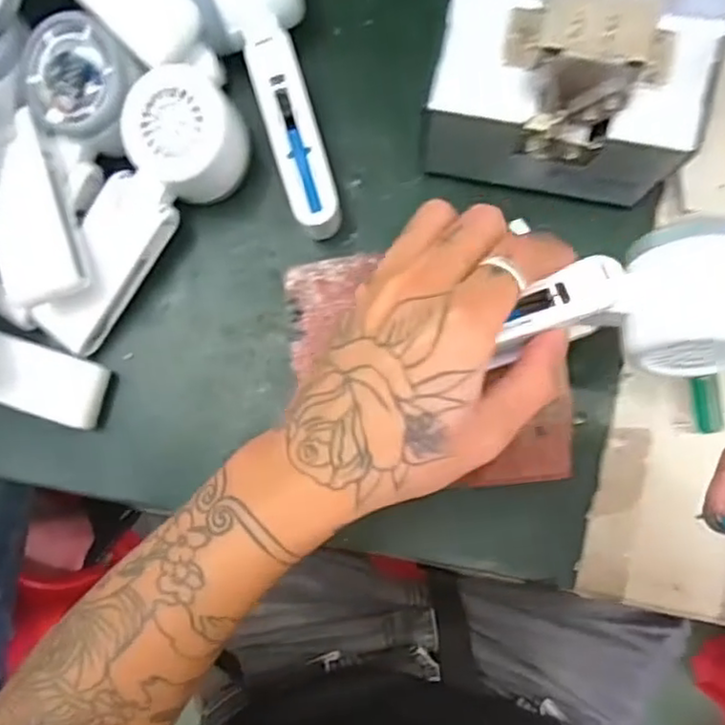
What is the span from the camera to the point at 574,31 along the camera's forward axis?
314 millimetres

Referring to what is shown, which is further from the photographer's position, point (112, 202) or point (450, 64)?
point (112, 202)

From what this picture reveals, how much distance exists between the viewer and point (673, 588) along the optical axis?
376 millimetres

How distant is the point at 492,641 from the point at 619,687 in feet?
0.35

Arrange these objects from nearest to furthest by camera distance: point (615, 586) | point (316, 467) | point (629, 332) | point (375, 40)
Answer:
point (316, 467), point (629, 332), point (615, 586), point (375, 40)

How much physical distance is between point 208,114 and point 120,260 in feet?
0.30

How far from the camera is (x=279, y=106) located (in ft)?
1.25

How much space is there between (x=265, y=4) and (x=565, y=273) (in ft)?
0.72

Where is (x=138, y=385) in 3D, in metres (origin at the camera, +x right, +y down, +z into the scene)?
(-0.142, 0.017, 0.409)

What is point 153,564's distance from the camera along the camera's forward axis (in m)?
0.28

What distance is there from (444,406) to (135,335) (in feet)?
0.77

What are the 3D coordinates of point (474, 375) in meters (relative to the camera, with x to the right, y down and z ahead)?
(0.042, 0.008, 0.260)

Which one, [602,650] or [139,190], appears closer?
[139,190]

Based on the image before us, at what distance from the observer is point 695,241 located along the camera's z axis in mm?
315

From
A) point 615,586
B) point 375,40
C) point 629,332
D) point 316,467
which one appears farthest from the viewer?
point 375,40

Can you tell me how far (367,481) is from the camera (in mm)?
265

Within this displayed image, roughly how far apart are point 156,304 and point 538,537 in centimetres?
27.4

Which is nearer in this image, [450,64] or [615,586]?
[450,64]

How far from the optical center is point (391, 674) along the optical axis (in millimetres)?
493

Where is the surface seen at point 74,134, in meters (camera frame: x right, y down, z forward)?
(-0.162, -0.122, 0.387)

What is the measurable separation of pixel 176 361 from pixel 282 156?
0.435 feet

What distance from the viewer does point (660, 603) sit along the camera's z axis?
37.5cm

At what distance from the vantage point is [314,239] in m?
0.42
